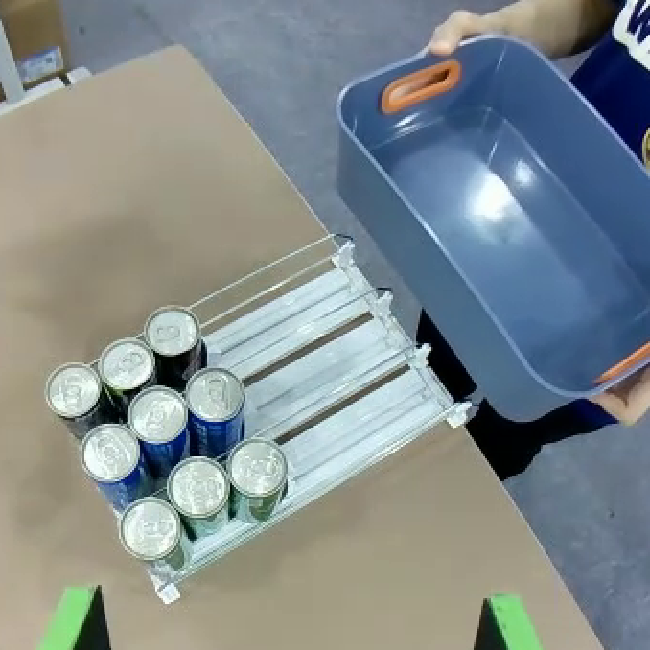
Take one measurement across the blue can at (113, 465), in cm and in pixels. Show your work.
True size ≈ 4.7 cm
Edges: (93, 479), (139, 449)
Size in pixels = √((139 - 93)² + (479 - 449)²) = 55 px
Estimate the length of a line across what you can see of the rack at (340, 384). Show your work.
True size ≈ 25.9 cm
Edges: (193, 305), (312, 499)
Size in pixels = √((312 - 193)² + (499 - 305)²) = 228 px
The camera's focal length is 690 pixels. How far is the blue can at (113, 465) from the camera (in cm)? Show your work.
Depth = focal length × true size / size in pixels = 690 × 4.7 / 55 = 59.0 cm
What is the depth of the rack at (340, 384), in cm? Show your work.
Depth = focal length × true size / size in pixels = 690 × 25.9 / 228 = 78.4 cm
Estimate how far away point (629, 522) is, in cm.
166.7
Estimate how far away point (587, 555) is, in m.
1.636
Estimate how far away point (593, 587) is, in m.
1.611
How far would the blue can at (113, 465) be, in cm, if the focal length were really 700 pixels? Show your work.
Depth = focal length × true size / size in pixels = 700 × 4.7 / 55 = 59.8 cm
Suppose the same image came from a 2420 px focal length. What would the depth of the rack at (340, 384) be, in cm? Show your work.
Depth = focal length × true size / size in pixels = 2420 × 25.9 / 228 = 274.9 cm
